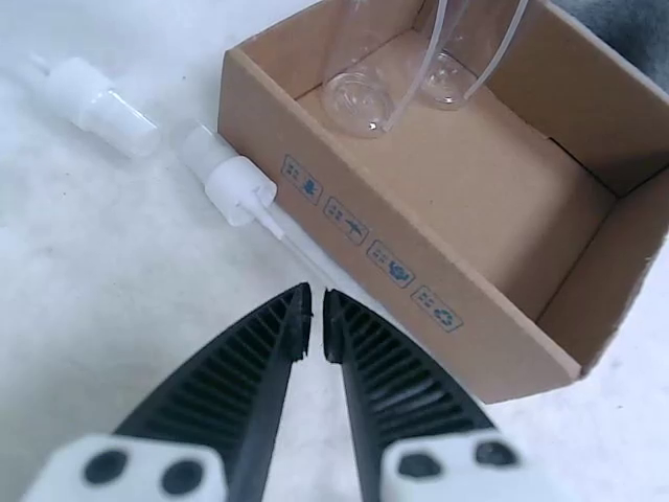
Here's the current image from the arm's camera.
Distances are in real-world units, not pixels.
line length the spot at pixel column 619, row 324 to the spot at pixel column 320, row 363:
10 centimeters
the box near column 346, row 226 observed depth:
17 centimeters
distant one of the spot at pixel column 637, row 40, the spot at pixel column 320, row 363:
the spot at pixel column 637, row 40
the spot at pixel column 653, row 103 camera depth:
22 centimeters
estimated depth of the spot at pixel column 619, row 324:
15 centimeters
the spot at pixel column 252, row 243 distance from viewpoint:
19 centimeters
